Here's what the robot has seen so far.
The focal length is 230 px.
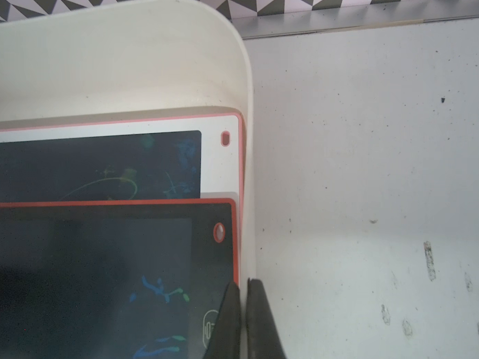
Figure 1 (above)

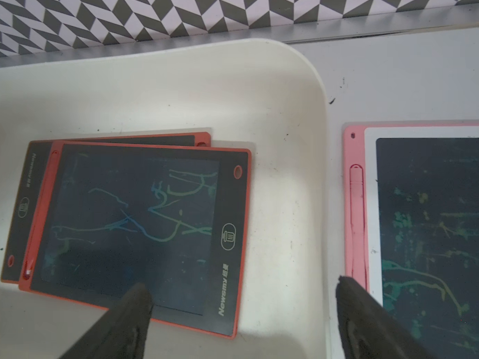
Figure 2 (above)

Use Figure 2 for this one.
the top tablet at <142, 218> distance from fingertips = 6 inches
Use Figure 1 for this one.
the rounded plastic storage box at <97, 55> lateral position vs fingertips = Left: 3 inches
